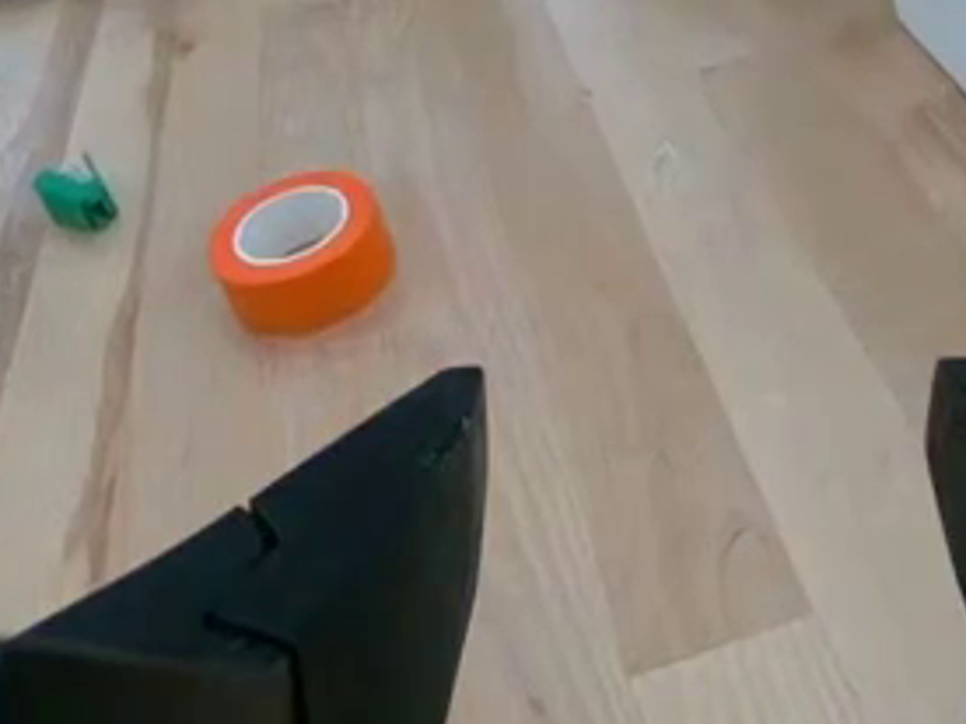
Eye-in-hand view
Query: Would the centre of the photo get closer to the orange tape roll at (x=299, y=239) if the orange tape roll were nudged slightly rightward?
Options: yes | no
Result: yes
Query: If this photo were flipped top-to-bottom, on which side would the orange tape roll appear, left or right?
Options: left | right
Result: left
